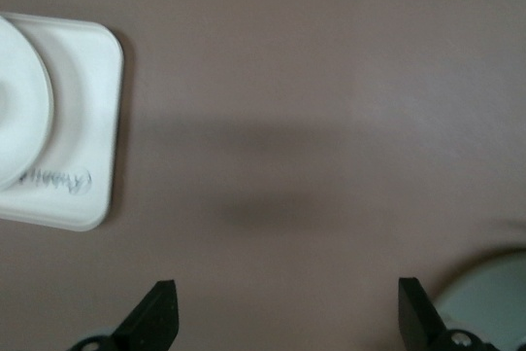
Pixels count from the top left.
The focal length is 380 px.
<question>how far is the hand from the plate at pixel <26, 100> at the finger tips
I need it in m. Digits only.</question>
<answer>0.413</answer>
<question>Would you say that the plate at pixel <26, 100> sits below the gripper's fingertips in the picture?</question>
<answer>no</answer>
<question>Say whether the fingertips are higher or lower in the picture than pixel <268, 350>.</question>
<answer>higher</answer>
